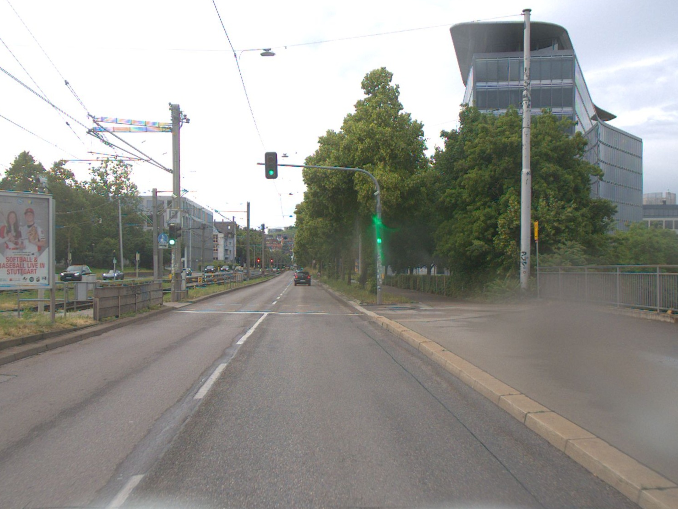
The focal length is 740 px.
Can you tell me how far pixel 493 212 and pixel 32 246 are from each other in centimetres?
2139

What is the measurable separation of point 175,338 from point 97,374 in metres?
5.52

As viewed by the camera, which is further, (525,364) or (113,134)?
(113,134)

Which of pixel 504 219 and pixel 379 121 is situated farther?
pixel 379 121

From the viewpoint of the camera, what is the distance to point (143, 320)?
20625 millimetres

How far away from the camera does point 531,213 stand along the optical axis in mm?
29187

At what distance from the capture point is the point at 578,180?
32.7 m

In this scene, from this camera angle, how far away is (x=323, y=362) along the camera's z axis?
11515mm

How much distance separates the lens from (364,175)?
35.5 metres

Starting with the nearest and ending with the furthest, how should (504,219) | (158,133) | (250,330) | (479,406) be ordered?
1. (479,406)
2. (250,330)
3. (504,219)
4. (158,133)

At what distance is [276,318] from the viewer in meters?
22.6

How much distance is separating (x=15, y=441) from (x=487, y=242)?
90.6 ft

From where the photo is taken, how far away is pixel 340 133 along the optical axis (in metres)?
47.6

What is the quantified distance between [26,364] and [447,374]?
20.7ft

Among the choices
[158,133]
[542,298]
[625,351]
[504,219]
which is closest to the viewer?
[625,351]

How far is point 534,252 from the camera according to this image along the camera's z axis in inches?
1213

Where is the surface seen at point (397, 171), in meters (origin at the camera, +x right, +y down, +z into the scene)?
(3.01, -4.06, 38.01)

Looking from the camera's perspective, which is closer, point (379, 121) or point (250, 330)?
point (250, 330)

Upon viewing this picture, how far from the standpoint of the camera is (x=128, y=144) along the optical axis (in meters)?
30.9

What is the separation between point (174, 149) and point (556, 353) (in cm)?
2281

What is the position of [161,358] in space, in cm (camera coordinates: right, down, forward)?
(-288, 162, 1196)

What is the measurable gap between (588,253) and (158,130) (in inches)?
781

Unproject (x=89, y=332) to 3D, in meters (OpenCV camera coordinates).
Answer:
(-5.29, 1.58, 15.53)
